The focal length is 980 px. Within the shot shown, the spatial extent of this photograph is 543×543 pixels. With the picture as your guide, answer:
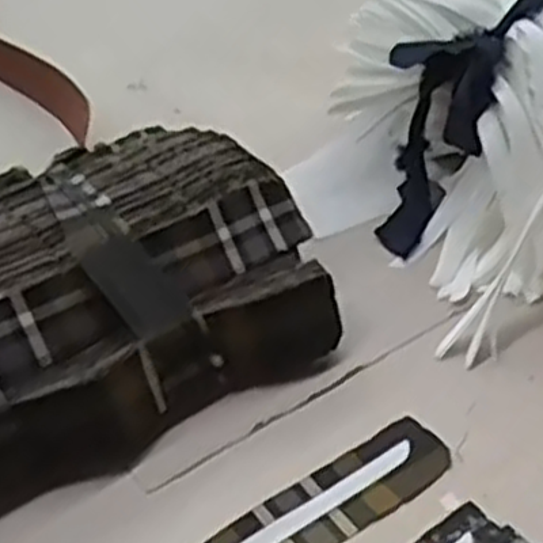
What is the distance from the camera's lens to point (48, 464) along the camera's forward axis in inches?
18.62

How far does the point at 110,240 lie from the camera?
51.6 cm

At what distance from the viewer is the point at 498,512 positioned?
1.473 ft

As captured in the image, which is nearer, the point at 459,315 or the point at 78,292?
the point at 78,292

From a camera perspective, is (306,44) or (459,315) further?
(306,44)

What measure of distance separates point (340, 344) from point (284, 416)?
54mm

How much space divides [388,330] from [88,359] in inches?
6.48

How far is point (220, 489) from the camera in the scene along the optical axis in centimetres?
47.4

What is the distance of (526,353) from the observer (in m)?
0.530

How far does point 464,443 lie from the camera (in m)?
0.483

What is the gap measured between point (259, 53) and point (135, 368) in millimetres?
398

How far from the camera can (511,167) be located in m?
0.560

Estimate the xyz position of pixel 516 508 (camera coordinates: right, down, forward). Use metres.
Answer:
(0.114, 0.111, 0.449)

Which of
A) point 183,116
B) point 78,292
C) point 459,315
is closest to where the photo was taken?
point 78,292

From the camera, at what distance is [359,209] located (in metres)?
0.644

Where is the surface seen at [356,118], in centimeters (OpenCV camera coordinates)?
(5.7, -10.1, 65.0)

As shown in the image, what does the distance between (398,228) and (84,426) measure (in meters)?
0.242

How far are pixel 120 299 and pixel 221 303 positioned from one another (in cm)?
5.1

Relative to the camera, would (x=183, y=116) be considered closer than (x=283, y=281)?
No

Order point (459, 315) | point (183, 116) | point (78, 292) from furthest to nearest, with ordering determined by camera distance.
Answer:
point (183, 116)
point (459, 315)
point (78, 292)

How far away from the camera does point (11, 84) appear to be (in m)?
0.769

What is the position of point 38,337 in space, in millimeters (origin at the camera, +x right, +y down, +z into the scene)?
(-113, 32, 492)

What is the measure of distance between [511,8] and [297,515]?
0.332 metres
